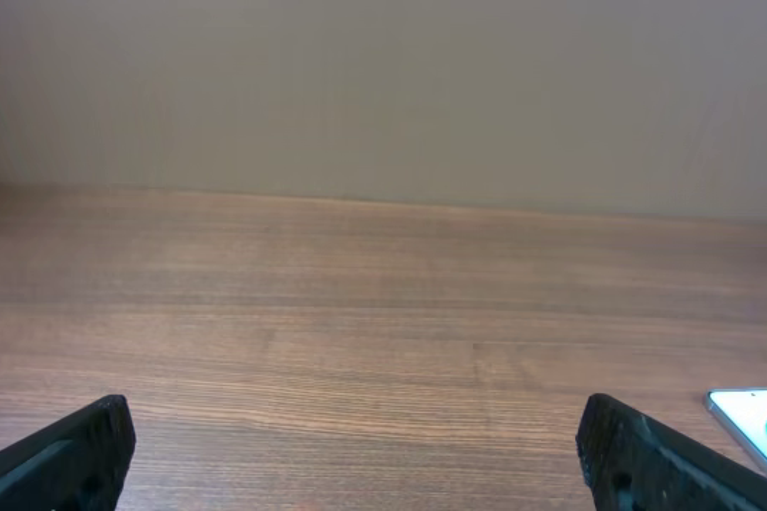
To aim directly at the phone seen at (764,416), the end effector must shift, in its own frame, down.
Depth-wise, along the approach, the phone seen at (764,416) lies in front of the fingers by 0.16 metres.
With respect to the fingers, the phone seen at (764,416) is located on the right.
